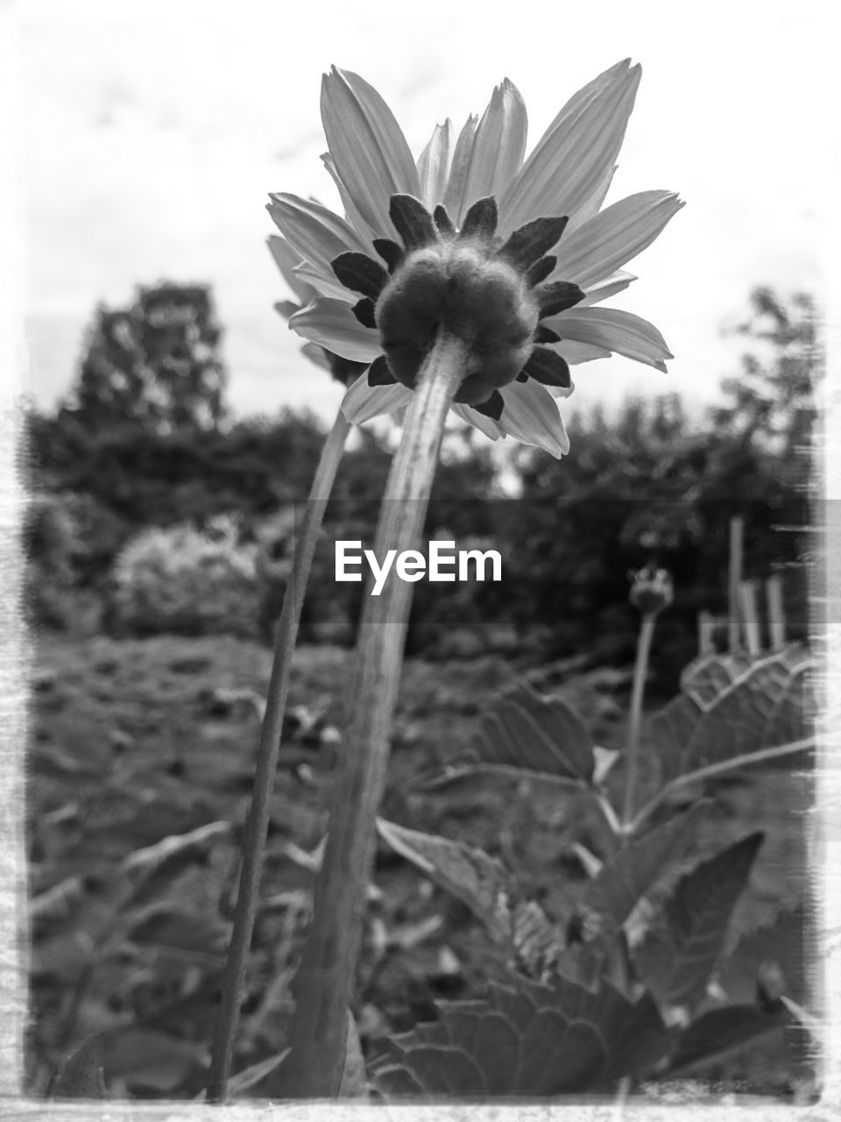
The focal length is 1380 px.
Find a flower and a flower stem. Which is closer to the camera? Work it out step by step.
Flower: pixel (477, 252), depth ≈ 25.5 cm
Flower stem: pixel (368, 749), depth ≈ 20.5 cm
Compare the depths: 20.5 < 25.5
Closer: flower stem
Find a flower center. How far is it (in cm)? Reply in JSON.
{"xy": [461, 299], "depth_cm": 25.0}
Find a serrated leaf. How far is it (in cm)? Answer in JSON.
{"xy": [525, 1042], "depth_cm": 28.3}
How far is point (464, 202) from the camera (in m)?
0.262
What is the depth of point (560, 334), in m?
0.277
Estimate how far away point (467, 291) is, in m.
0.251
